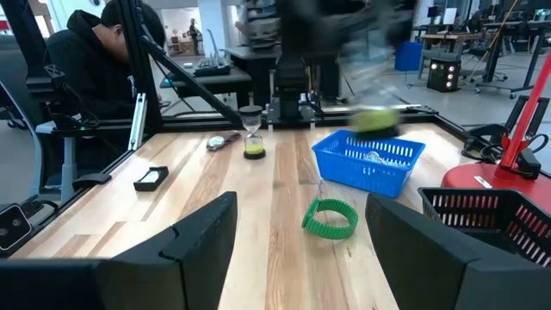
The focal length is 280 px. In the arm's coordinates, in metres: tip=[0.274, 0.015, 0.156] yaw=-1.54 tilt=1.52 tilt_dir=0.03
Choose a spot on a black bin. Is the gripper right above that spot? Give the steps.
Black bin: at (492, 214)
Going straight down, the gripper lands: below the image
Error right in the image ≈ 0.245 m
Error up in the image ≈ 0.188 m
Image right, in the arm's axes = (cos(yaw), sin(yaw)) = (cos(-1.54), sin(-1.54)) = (0.031, -1.000)
Image up, in the arm's axes = (-sin(yaw), cos(yaw)) = (1.000, 0.031)
Move = error right × image right + error up × image up = 0.245 × (0.031, -1.000) + 0.188 × (1.000, 0.031) = (0.196, -0.239) m
New position = tip + move = (0.274, 0.015) + (0.196, -0.239) = (0.470, -0.224) m
Length of the move = √(0.196² + (-0.239)²) = 0.309 m
Lined up (within 0.02 m)? 0.309 ≥ 0.02, so no
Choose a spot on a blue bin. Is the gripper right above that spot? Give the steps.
Blue bin: at (366, 177)
Going straight down, the gripper lands: below the image
Error right in the image ≈ 0.121 m
Error up in the image ≈ 0.288 m
Image right, in the arm's axes = (cos(yaw), sin(yaw)) = (cos(-1.54), sin(-1.54)) = (0.031, -1.000)
Image up, in the arm's axes = (-sin(yaw), cos(yaw)) = (1.000, 0.031)
Move = error right × image right + error up × image up = 0.121 × (0.031, -1.000) + 0.288 × (1.000, 0.031) = (0.292, -0.112) m
New position = tip + move = (0.274, 0.015) + (0.292, -0.112) = (0.566, -0.097) m
Length of the move = √(0.292² + (-0.112)²) = 0.313 m
Lined up (within 0.02 m)? 0.313 ≥ 0.02, so no
